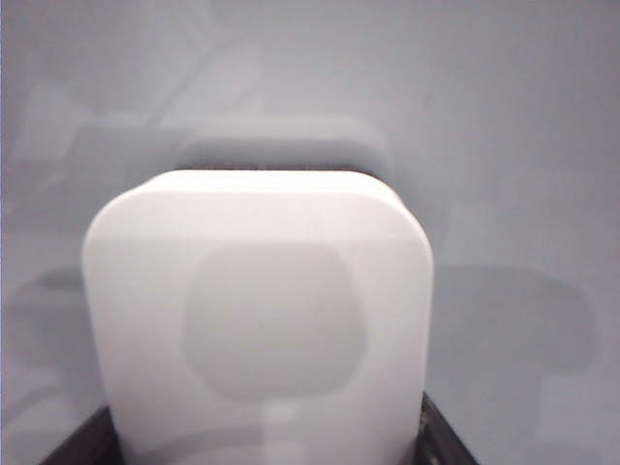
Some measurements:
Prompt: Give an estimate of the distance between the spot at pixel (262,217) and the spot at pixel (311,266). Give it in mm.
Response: 12mm.

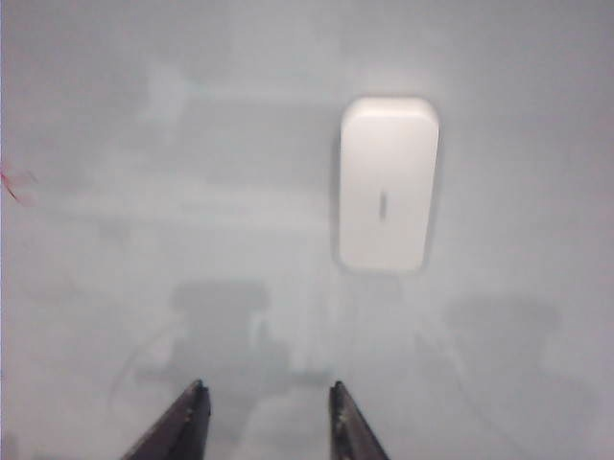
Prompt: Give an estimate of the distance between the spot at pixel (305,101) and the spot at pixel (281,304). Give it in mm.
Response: 173mm.

